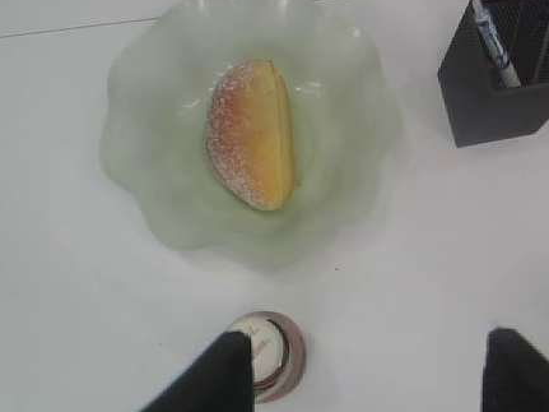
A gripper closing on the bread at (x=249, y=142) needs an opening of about 6.2 centimetres.
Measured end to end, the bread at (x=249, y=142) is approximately 10.9 centimetres.
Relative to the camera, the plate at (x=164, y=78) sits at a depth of 49.0 centimetres.
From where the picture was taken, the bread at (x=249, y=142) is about 44.9 centimetres away.
